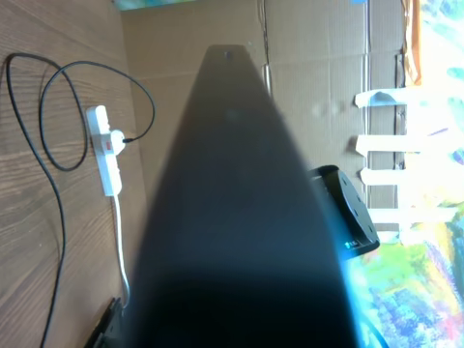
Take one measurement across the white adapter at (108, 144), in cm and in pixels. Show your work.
Actual size ≈ 20.5 cm
Edge pixels: (100, 105), (119, 191)
Size in pixels = √((119 − 100)² + (191 − 105)²) = 88 px
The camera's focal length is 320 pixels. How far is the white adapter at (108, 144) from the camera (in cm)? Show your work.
Depth = focal length × actual size / size in pixels = 320 × 20.5 / 88 = 74.5 cm
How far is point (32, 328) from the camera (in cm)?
43.4
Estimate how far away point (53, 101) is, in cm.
54.5
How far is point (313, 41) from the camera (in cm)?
95.8
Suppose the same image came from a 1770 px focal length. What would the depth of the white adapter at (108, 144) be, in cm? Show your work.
Depth = focal length × actual size / size in pixels = 1770 × 20.5 / 88 = 412.3 cm
